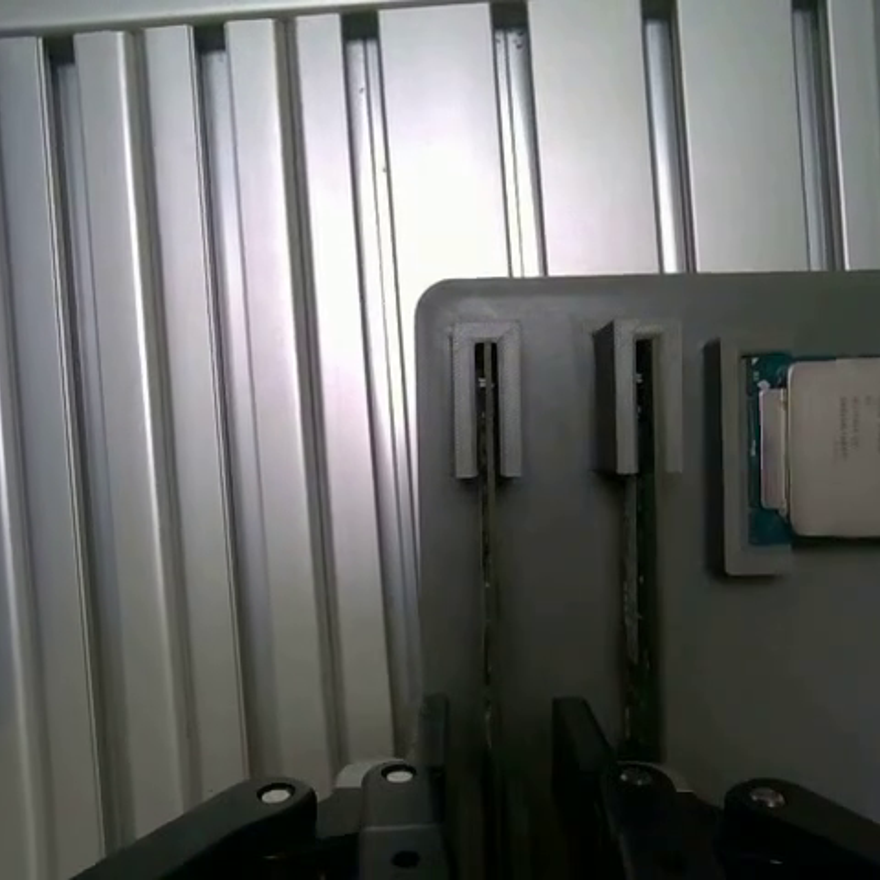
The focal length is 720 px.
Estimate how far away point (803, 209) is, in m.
0.191
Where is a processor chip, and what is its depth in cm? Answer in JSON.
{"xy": [860, 450], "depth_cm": 16.9}
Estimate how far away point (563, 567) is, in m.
0.183
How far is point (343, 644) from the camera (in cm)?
19.5
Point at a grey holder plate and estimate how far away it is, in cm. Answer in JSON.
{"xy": [558, 644], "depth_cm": 18.3}
